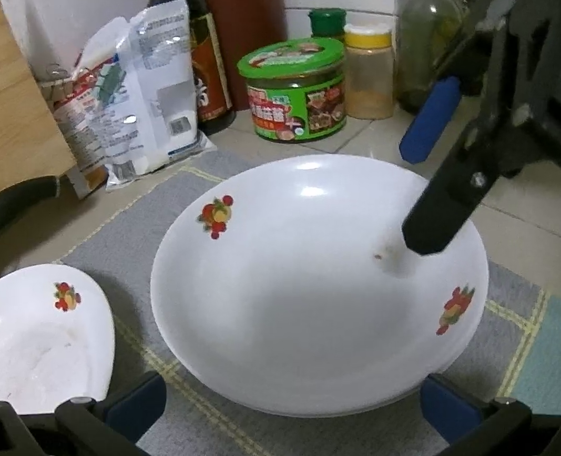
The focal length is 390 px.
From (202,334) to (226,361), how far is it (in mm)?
22

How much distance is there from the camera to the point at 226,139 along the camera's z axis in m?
0.399

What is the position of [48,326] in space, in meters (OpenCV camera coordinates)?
(-0.162, 0.062, 0.230)

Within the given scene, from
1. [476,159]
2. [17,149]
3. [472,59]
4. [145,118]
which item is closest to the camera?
[476,159]

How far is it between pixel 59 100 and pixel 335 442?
381 mm

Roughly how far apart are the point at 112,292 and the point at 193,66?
230mm

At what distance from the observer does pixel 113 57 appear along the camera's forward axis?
303mm

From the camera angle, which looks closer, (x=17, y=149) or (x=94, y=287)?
(x=94, y=287)

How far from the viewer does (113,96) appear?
32.2cm

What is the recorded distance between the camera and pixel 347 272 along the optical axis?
0.236m

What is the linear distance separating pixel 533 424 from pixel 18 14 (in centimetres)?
55.4

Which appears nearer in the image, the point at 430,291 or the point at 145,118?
the point at 430,291

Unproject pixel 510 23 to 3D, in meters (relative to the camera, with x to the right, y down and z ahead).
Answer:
(0.081, -0.078, 0.110)

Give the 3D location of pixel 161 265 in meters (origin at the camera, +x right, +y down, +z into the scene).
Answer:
(-0.065, 0.019, 0.208)

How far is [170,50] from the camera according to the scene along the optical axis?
12.78 inches

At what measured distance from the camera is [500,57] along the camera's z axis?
10.7cm

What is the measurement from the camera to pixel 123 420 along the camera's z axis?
0.324 feet

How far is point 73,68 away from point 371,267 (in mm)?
350

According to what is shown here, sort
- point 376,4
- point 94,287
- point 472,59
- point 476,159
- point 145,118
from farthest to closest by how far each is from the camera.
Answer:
point 376,4
point 145,118
point 94,287
point 472,59
point 476,159

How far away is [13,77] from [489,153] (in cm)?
34.6

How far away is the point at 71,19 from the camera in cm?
33.9

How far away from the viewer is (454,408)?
10.0 cm

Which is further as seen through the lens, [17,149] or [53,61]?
[53,61]
